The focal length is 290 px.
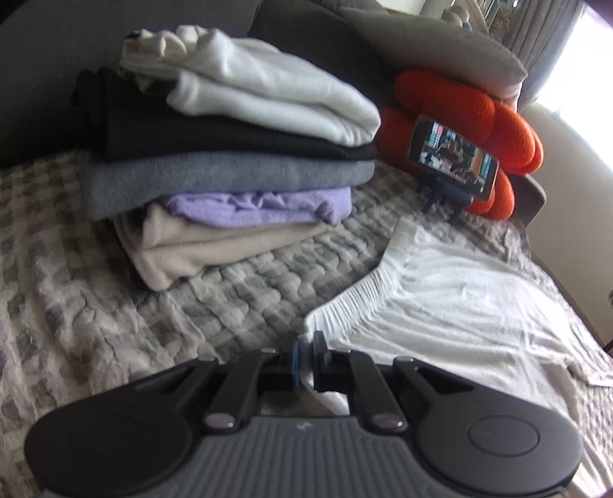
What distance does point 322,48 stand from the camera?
433 mm

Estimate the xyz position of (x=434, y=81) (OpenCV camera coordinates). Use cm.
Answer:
(24.7, -35.3, 40.9)

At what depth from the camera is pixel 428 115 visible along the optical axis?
430 mm

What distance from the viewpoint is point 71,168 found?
0.215 meters

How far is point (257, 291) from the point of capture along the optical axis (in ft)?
0.647

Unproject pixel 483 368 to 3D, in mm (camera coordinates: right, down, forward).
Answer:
(152, 83, 195)

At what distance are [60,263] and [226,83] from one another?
0.531ft

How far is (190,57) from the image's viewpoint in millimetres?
94

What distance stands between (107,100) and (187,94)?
0.048 meters

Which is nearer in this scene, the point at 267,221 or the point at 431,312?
the point at 267,221

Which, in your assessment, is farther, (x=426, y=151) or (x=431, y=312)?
(x=426, y=151)

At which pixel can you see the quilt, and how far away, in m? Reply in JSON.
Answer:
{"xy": [114, 326], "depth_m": 0.138}

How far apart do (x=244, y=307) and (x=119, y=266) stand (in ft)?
0.311

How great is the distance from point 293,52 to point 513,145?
43.2 cm

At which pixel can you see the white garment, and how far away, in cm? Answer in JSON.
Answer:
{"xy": [453, 305], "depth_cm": 24.5}

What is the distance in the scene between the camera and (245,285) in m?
0.198

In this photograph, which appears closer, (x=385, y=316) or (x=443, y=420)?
(x=443, y=420)

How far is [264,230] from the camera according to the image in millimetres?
216

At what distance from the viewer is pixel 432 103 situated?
0.408 meters
